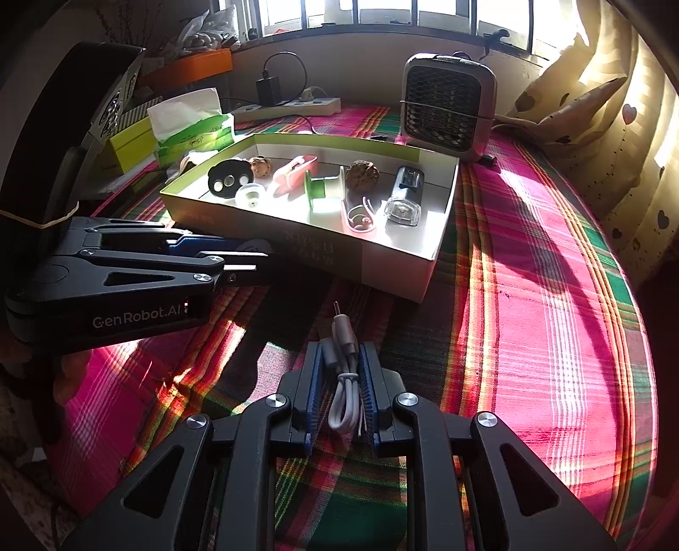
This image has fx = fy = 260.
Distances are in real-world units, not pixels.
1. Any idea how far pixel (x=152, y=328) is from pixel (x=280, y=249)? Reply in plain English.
The segment joining pixel (x=152, y=328) and pixel (x=280, y=249) has a length of 105 mm.
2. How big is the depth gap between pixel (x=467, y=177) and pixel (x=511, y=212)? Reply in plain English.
In this image, pixel (x=467, y=177) is behind pixel (x=511, y=212) by roughly 38 mm.
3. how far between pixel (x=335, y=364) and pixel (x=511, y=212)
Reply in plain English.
The segment joining pixel (x=335, y=364) and pixel (x=511, y=212) has a length of 219 mm.
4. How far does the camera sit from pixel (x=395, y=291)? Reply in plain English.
Pixel (x=395, y=291) has a depth from the camera of 146 mm.
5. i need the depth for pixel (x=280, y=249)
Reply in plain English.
Pixel (x=280, y=249) has a depth from the camera of 165 mm.
